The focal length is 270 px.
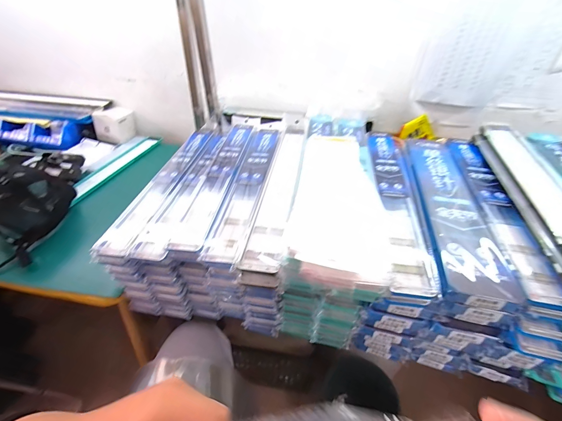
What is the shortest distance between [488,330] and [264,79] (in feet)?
2.702

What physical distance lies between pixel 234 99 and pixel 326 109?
305 mm

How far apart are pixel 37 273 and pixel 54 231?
0.321ft

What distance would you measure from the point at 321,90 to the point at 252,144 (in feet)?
1.298

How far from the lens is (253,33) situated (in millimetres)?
760

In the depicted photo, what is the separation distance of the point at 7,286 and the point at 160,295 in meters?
0.285

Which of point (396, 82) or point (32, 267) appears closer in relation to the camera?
point (32, 267)

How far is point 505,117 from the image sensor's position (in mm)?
770

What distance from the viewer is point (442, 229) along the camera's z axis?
16.38 inches

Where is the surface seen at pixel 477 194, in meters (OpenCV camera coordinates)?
(0.344, -0.028, 0.474)

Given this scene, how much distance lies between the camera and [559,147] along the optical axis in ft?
1.734

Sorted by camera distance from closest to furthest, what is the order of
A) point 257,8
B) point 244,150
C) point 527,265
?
point 527,265 < point 244,150 < point 257,8

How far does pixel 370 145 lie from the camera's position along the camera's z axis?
598mm

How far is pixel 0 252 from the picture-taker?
647mm

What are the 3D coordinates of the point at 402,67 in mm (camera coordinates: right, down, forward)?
(348, -412, 777)

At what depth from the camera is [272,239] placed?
0.388 m

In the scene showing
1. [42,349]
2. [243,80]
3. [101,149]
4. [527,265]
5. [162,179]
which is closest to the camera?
[527,265]

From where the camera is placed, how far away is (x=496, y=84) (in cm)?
73.0

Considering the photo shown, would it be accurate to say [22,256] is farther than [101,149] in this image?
No

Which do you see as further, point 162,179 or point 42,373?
point 42,373

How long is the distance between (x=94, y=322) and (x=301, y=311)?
3.864ft

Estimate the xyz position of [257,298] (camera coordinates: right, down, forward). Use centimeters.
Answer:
(-3.8, 14.4, 44.1)

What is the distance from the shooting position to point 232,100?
85.5 centimetres
